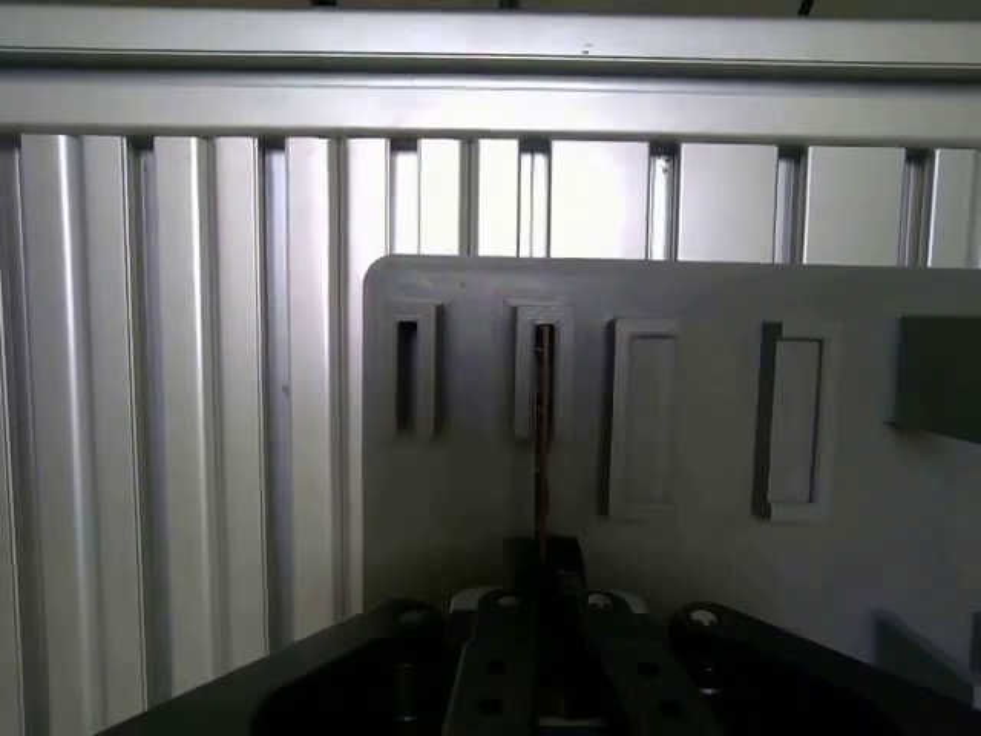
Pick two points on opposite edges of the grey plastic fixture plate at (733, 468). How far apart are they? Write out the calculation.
Actual size ≈ 10.5 cm
Edges: (669, 609), (677, 264)
Size in the image = √((677 − 669)² + (609 − 264)²) = 345 px
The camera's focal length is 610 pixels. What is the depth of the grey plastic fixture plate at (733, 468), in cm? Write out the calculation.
Depth = focal length × actual size / size in the image = 610 × 10.5 / 345 = 18.6 cm
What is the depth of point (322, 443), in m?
0.19
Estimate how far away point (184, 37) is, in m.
0.18
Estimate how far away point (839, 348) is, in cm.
17.2
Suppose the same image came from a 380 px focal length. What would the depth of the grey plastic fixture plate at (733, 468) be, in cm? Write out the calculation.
Depth = focal length × actual size / size in the image = 380 × 10.5 / 345 = 11.6 cm
